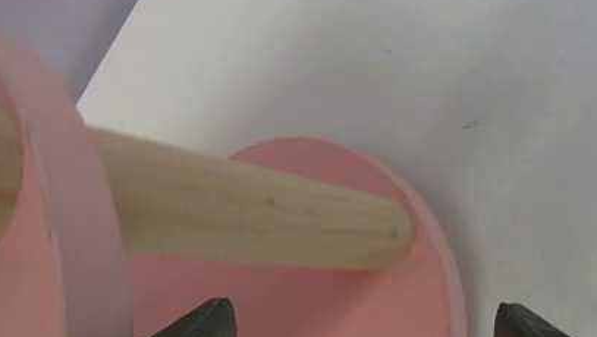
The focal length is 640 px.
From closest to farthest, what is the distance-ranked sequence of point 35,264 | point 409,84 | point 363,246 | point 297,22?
point 35,264
point 363,246
point 409,84
point 297,22

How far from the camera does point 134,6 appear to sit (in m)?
0.46

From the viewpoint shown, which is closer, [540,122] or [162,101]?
[540,122]

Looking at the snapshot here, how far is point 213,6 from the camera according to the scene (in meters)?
0.40

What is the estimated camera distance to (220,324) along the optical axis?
13.5 centimetres

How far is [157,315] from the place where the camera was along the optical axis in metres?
0.34

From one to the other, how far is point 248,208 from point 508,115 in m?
0.14

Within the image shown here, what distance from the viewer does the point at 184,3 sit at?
411mm

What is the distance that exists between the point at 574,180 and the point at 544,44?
0.06 metres

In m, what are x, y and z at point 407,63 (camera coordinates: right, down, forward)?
(0.053, -0.050, 0.307)

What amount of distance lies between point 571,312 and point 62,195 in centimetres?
19.9

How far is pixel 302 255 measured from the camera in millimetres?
200

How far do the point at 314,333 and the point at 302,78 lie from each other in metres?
0.14

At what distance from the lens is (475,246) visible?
27.0 cm

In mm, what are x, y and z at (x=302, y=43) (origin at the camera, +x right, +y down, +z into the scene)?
(4, -66, 349)

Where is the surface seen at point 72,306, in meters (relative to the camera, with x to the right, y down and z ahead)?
(-0.040, 0.025, 0.118)

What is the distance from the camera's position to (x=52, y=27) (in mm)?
439

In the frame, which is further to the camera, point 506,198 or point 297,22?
point 297,22

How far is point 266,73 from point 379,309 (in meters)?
0.16

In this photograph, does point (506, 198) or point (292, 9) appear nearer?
point (506, 198)

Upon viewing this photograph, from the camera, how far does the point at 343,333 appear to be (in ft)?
0.88

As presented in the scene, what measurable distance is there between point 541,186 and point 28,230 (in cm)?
20.2

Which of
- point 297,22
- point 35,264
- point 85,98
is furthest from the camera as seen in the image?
point 85,98
